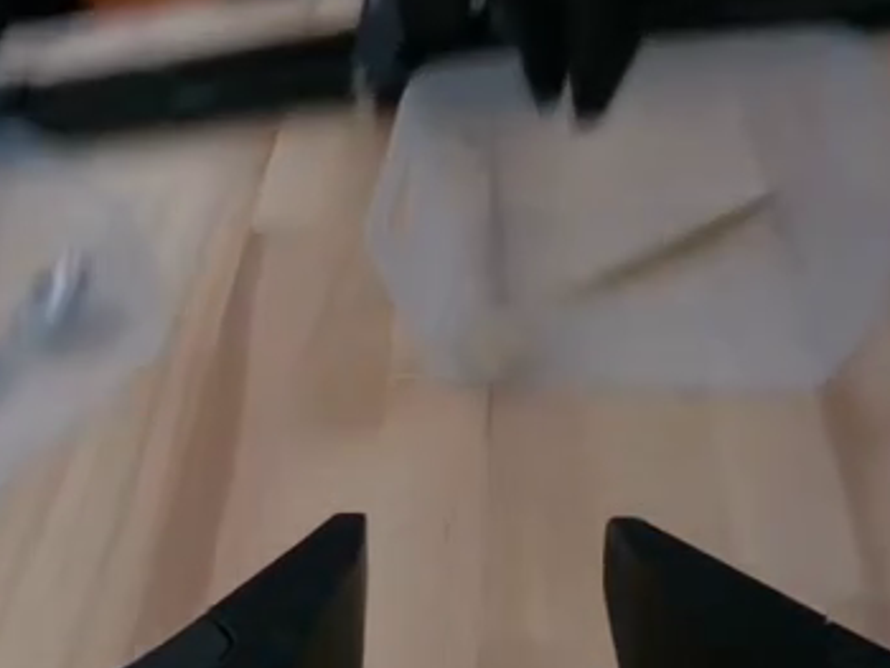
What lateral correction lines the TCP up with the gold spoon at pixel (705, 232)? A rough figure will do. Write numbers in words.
right by twelve centimetres
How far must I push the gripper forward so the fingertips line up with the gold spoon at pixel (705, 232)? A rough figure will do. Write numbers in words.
thirty-one centimetres
